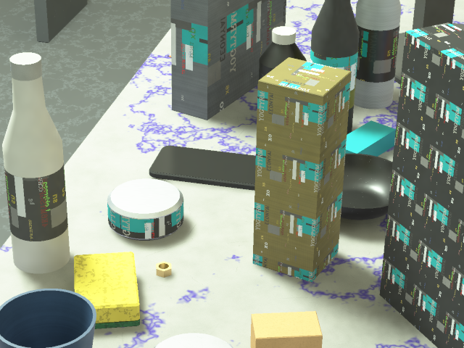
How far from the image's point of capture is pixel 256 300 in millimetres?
1122

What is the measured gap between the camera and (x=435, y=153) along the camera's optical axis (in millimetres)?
991

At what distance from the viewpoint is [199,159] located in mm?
1365

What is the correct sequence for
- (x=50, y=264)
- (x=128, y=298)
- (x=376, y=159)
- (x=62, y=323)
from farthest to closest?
(x=376, y=159)
(x=50, y=264)
(x=128, y=298)
(x=62, y=323)

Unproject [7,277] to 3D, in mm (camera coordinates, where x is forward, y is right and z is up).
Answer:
(1151, -234, -108)

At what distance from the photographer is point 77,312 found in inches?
38.60

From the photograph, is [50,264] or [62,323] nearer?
[62,323]

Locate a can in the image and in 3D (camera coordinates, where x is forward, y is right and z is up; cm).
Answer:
(145, 209), at (120.6, -9.4, -3.9)

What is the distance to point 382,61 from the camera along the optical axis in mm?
1481

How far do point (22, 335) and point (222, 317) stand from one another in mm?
209

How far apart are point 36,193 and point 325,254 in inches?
12.07

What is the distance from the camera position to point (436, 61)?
960mm

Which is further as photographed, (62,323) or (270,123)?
(270,123)

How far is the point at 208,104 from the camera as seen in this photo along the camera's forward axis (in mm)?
1467

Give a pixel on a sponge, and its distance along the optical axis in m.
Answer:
(109, 287), 1.091 m

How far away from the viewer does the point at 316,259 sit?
1145 millimetres

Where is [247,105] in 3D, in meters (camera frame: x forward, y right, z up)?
(1.520, 0.021, 0.094)

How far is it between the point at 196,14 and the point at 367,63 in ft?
0.806

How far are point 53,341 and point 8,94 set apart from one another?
2.381m
